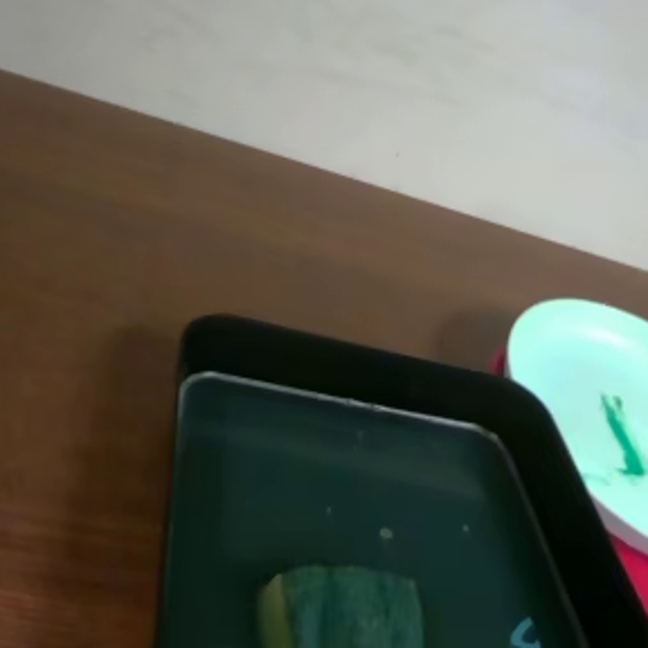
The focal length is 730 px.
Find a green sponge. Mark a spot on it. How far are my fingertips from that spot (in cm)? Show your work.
Where the fingertips would meet: at (313, 503), depth ~ 9.5 cm
Green sponge: at (329, 606), depth ~ 25.9 cm
Ahead = object depth - fingertip depth = 25.9 - 9.5 = 16.4 cm
Right of the fingertips ~ 0.4 cm
Down from the fingertips ~ 9.5 cm
Straight-line distance = sqrt(ahead**2 + right**2 + down**2) = sqrt(16.4**2 + 0.4**2 + 9.5**2) = 19.0 cm
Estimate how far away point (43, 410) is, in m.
0.314
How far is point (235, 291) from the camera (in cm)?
44.1
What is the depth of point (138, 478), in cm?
30.2
